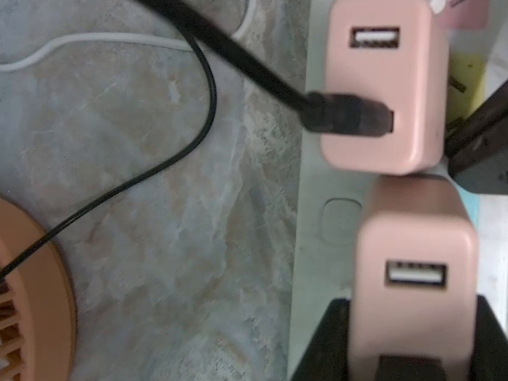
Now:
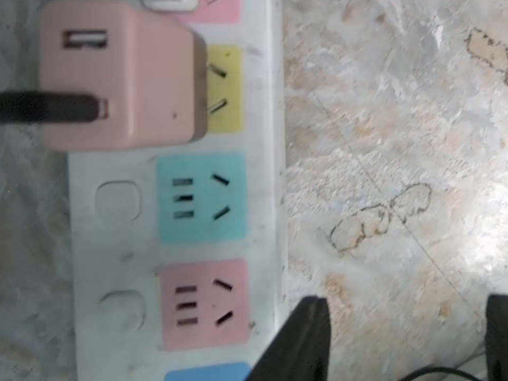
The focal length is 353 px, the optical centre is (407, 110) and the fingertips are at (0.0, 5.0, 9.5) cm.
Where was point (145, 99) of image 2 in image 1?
[425, 112]
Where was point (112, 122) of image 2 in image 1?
[398, 138]
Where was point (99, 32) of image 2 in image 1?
[390, 30]
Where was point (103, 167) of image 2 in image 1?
[333, 181]
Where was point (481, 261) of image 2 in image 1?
out of view
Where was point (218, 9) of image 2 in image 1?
[462, 13]
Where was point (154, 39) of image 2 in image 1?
[434, 42]
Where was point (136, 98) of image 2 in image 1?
[422, 112]
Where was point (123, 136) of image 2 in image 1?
[407, 156]
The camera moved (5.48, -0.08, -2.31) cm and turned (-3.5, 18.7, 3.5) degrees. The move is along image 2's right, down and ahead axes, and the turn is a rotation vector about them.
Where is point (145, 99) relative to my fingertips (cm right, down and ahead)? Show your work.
Same point in image 1: (425, 112)
Lens distortion: small
Corrected for the turn = (425, 112) rotated by (3.5, -18.7, -3.5) degrees = (307, 92)
Parallax in x = 307 - 145 = 162 px
Pixels from centre = 307 - 407 = -100 px
Depth = (focal length × move right - pixels from centre × move ahead) / parallax = (353 × 5.48 - (-100) × (-2.31)) / 162 = (1934.44 - 231) / 162 = 1703.44 / 162 = 10.5 cm
Right of the camera = (x - centre x) × depth / focal length = (145 - 407) × 10.5 / 353 = -7.8 cm
Down from the camera = (y - centre y) × depth / focal length = (99 - 110) × 10.5 / 353 = -0.3 cm
Offset = (right, down, depth) - fingertips = (-7.8, -0.3, 10.5) - (0.0, 5.0, 9.5) = (-7.8, -5.3, 1.0) cm
Between the fingers? no
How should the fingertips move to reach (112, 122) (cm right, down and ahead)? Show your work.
Same point in image 1: (398, 138)
Lens distortion: small
Corrected for the turn = (398, 138) rotated by (3.5, -18.7, -3.5) degrees = (279, 122)
Parallax in x = 279 - 112 = 167 px
Pixels from centre = 279 - 407 = -128 px
Depth = (focal length × move right - pixels from centre × move ahead) / parallax = (353 × 5.48 - (-128) × (-2.31)) / 167 = (1934.44 - 295.68) / 167 = 1638.76 / 167 = 9.8 cm
Right of the camera = (x - centre x) × depth / focal length = (112 - 407) × 9.8 / 353 = -8.2 cm
Down from the camera = (y - centre y) × depth / focal length = (122 - 110) × 9.8 / 353 = 0.3 cm
Offset = (right, down, depth) - fingertips = (-8.2, 0.3, 9.8) - (0.0, 5.0, 9.5) = (-8.2, -4.7, 0.3) cm
Between the fingers? no
